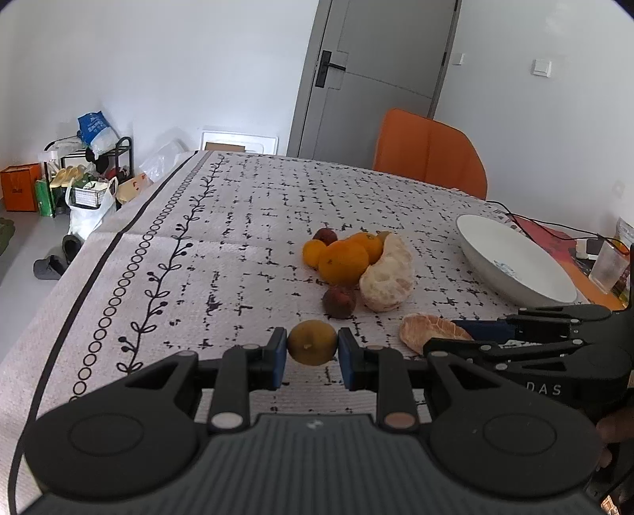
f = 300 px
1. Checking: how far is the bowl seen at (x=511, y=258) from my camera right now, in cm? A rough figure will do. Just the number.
38
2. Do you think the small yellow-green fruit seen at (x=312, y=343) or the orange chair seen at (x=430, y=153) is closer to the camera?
small yellow-green fruit
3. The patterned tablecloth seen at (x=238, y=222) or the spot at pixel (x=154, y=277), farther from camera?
patterned tablecloth seen at (x=238, y=222)
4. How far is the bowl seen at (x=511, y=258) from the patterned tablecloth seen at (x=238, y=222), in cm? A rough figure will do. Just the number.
39
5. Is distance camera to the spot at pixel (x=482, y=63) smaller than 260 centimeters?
Yes.
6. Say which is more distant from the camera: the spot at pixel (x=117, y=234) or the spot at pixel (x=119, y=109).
spot at pixel (x=119, y=109)
